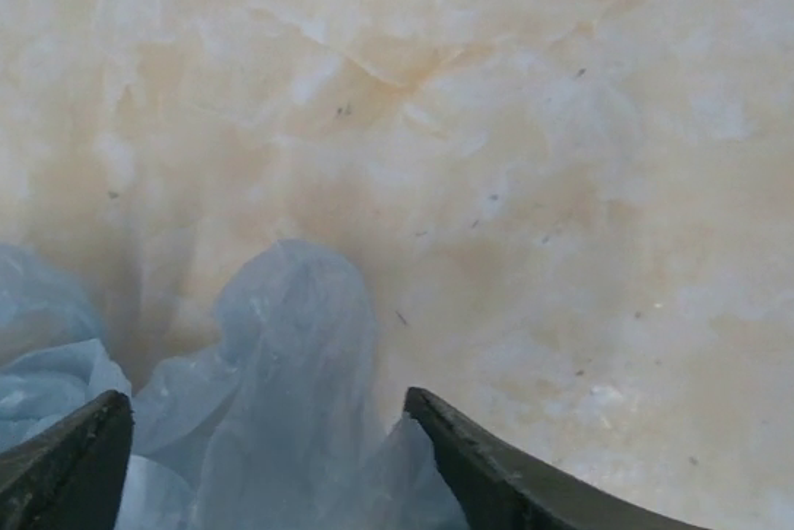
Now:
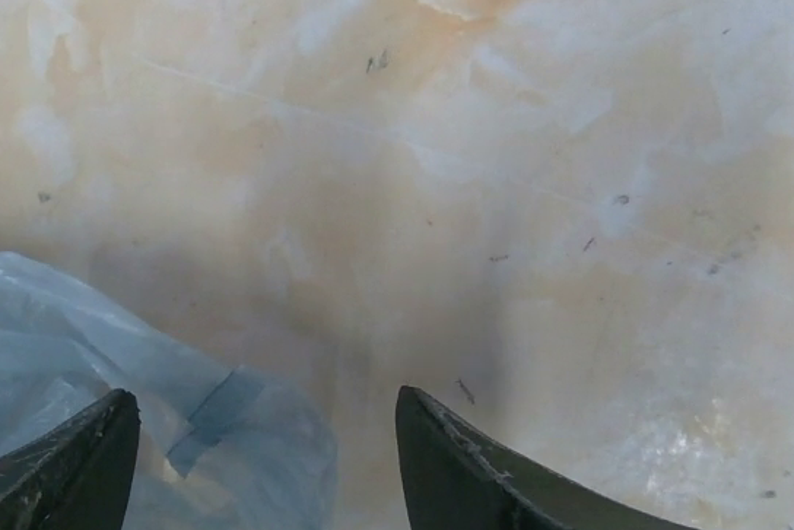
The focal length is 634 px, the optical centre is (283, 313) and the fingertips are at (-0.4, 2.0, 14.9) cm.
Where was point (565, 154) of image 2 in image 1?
[459, 169]
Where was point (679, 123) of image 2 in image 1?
[525, 152]
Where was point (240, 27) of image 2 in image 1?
[254, 84]
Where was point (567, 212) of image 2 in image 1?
[461, 205]
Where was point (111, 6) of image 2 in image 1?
[164, 67]
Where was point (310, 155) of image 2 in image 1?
[300, 169]
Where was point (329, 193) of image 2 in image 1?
[312, 193]
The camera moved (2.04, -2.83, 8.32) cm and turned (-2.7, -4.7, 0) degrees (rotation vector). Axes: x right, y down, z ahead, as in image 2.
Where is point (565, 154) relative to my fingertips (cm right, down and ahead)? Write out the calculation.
Same point in image 1: (459, 169)
Lens distortion: small
Corrected for the turn = (459, 169) rotated by (2.7, 4.7, 0) degrees = (519, 133)
Parallax in x = 519 - 565 = -46 px
Pixels from centre = 519 - 283 = 236 px
Depth = (focal length * move right - pixels from centre * move ahead) / parallax = (634 * 2.04 - 236 * 8.32) / (-46) = (1293.36 - 1963.52) / (-46) = -670.16 / (-46) = 14.6 cm
Right of the camera = (x - centre x) * depth / focal length = (565 - 283) * 14.6 / 634 = 6.5 cm
Down from the camera = (y - centre y) * depth / focal length = (154 - 313) * 14.6 / 634 = -3.7 cm
From the fingertips = (right, down, depth) - fingertips = (6.5, -3.7, 14.6) - (-0.4, 2.0, 14.9) = (6.9, -5.7, -0.3) cm
Between the fingers? no
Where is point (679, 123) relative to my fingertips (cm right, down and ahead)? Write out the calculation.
Same point in image 1: (525, 152)
Lens distortion: small
Corrected for the turn = (525, 152) rotated by (2.7, 4.7, 0) degrees = (590, 113)
Parallax in x = 590 - 679 = -89 px
Pixels from centre = 590 - 283 = 307 px
Depth = (focal length * move right - pixels from centre * move ahead) / parallax = (634 * 2.04 - 307 * 8.32) / (-89) = (1293.36 - 2554.24) / (-89) = -1260.88 / (-89) = 14.2 cm
Right of the camera = (x - centre x) * depth / focal length = (679 - 283) * 14.2 / 634 = 8.9 cm
Down from the camera = (y - centre y) * depth / focal length = (123 - 313) * 14.2 / 634 = -4.3 cm
From the fingertips = (right, down, depth) - fingertips = (8.9, -4.3, 14.2) - (-0.4, 2.0, 14.9) = (9.3, -6.3, -0.7) cm
Between the fingers? no
